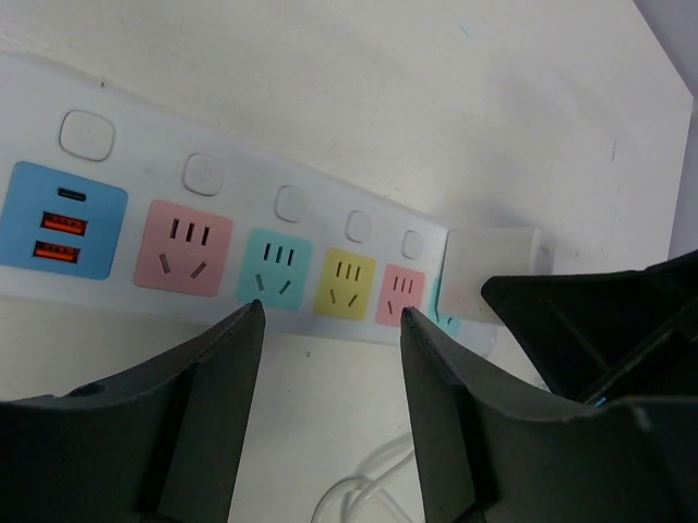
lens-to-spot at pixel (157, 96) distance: 18.5 centimetres
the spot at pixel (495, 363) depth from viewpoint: 36.6 centimetres
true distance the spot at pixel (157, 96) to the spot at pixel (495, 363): 32.0 centimetres
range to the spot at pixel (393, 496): 30.3 centimetres
